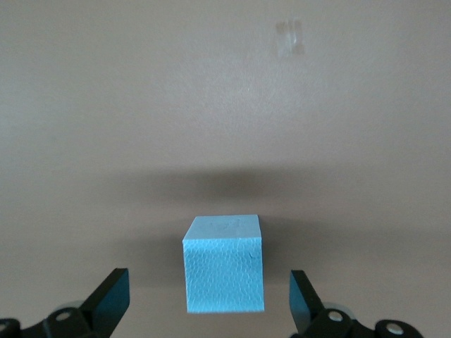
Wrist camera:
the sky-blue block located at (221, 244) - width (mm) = 58
